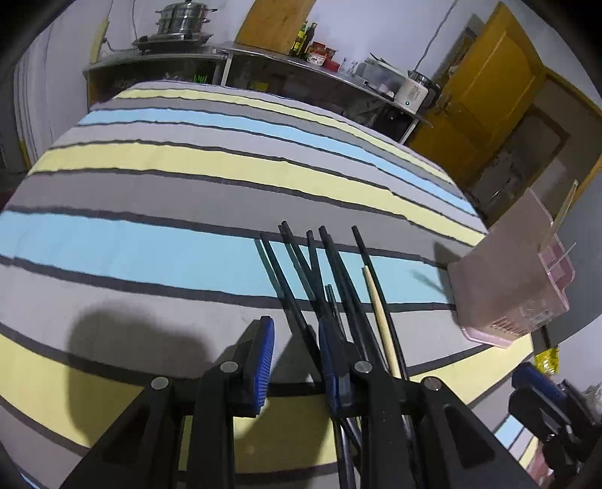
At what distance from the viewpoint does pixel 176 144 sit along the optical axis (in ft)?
0.61

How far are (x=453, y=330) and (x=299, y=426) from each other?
16.9 centimetres

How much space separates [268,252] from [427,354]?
0.479 feet

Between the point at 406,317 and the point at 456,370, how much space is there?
77 mm

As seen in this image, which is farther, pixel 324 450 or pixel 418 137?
pixel 418 137

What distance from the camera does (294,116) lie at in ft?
1.02

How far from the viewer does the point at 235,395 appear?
69 mm

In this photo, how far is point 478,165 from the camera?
1322mm

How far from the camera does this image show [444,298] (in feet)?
0.65

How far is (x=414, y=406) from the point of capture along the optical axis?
0.06 meters

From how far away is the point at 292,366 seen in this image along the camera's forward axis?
12.0 cm

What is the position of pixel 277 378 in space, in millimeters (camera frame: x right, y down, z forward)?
(-11, 62, 113)

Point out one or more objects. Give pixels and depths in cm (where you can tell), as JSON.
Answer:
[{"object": "striped tablecloth", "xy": [187, 181], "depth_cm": 16.6}, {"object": "yellow door", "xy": [485, 87]}]

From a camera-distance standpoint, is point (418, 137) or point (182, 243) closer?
point (182, 243)

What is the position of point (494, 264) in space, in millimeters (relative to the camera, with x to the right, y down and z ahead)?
(193, 2, 167)

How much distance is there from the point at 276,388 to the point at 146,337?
0.246 feet

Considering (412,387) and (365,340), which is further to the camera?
(365,340)

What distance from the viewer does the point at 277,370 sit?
116 mm
